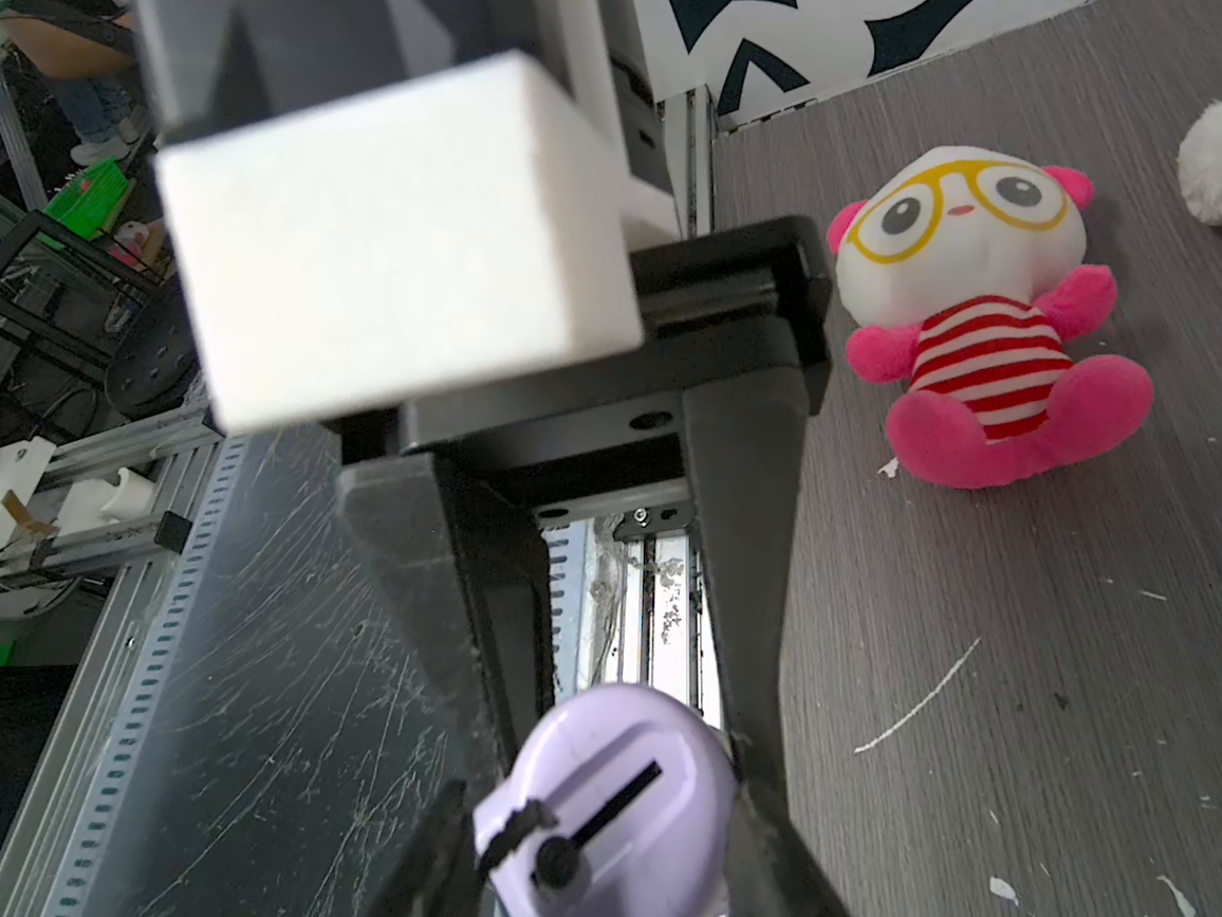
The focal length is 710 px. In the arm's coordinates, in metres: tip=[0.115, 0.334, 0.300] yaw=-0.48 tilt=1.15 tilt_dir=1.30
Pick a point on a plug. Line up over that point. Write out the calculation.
Plug: at (552, 860)
Where the gripper would land: (656, 828)
Error right in the image ≈ -0.014 m
Error up in the image ≈ -0.004 m
Image right, in the arm's axes = (cos(yaw), sin(yaw)) = (cos(-0.48), sin(-0.48)) = (0.887, -0.462)
Image up, in the arm's axes = (-sin(yaw), cos(yaw)) = (0.462, 0.887)
Move = error right × image right + error up × image up = -0.014 × (0.887, -0.462) + (-0.004) × (0.462, 0.887) = (-0.014, 0.003) m
Goal = tip + move = (0.115, 0.334) + (-0.014, 0.003) = (0.101, 0.337) m
Length of the move = √((-0.014)² + 0.003²) = 0.014 m
Lined up before the move (within 0.02 m)? 0.014 < 0.02, so yes
